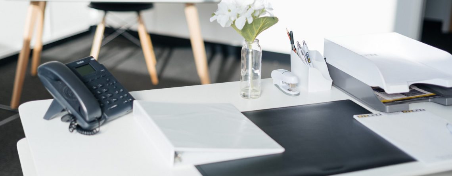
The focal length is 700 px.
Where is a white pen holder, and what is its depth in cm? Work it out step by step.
Position in the image: (311, 73)
Endpoints: (290, 51), (328, 89)
Size in pixels = √((328 − 290)² + (89 − 51)²) = 54 px
Physical size ≈ 14.5 cm
Depth = focal length × physical size / size in pixels = 700 × 14.5 / 54 = 188.0 cm
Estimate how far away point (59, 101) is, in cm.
160.9
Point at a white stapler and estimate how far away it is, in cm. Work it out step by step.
Position in the image: (286, 82)
Endpoints: (273, 70), (299, 95)
Size in pixels = √((299 − 273)² + (95 − 70)²) = 36 px
Physical size ≈ 9.5 cm
Depth = focal length × physical size / size in pixels = 700 × 9.5 / 36 = 184.7 cm
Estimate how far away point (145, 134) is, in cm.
158.6
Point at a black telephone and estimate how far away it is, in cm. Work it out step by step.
Position in the image: (84, 93)
Endpoints: (37, 70), (126, 113)
Size in pixels = √((126 − 37)² + (113 − 70)²) = 99 px
Physical size ≈ 23.0 cm
Depth = focal length × physical size / size in pixels = 700 × 23.0 / 99 = 162.6 cm
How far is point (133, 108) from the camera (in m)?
1.680
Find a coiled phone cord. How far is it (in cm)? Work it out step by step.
Position in the image: (81, 130)
Endpoints: (69, 124), (100, 130)
Size in pixels = √((100 − 69)² + (130 − 124)²) = 32 px
Physical size ≈ 7.2 cm
Depth = focal length × physical size / size in pixels = 700 × 7.2 / 32 = 157.5 cm
